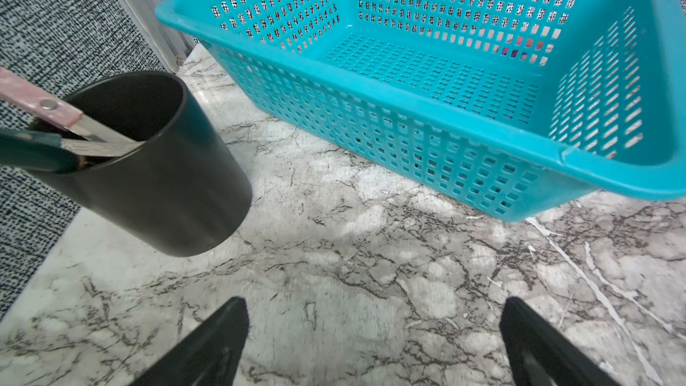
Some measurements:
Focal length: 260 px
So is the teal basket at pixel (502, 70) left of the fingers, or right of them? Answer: Right.
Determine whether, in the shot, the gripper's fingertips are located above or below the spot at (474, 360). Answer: Above.
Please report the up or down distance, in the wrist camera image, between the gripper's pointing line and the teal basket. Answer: 37 mm up.
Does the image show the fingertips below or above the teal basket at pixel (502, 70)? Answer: Below.
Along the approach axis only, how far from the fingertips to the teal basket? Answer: Around 261 mm.
